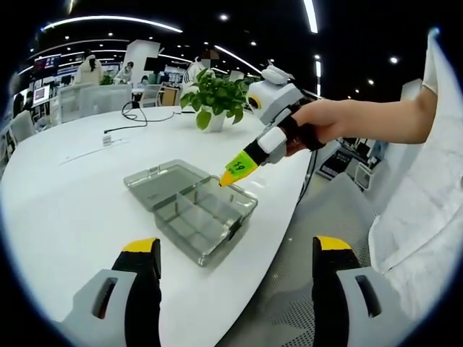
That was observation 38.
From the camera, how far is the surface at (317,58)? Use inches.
114.4 inches or so.
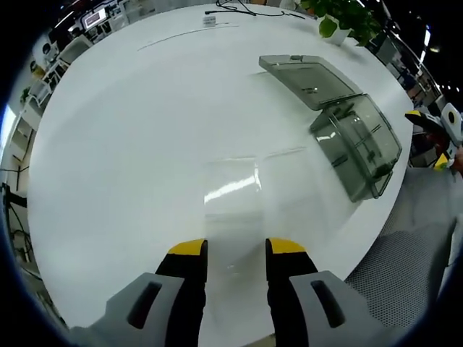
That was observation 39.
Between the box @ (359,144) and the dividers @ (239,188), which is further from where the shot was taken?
The box, I'd say.
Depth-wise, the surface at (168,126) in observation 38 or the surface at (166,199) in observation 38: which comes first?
The surface at (166,199) in observation 38 is closer.
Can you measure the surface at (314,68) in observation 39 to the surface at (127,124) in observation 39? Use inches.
About 12.4 inches.
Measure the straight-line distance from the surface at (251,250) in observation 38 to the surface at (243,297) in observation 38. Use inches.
The distance is about 3.6 inches.
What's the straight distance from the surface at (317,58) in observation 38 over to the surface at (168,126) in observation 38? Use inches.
I get 179.2 inches.
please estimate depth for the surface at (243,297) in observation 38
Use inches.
The surface at (243,297) in observation 38 sits about 6.5 inches away.
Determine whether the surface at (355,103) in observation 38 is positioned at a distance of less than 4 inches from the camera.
nope
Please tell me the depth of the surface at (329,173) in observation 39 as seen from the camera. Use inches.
I'd say 6.2 inches.
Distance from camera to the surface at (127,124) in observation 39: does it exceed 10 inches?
nope
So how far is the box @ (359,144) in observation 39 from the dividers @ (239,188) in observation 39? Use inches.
roughly 8.1 inches
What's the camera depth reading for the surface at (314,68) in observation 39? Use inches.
Close to 7.8 inches.
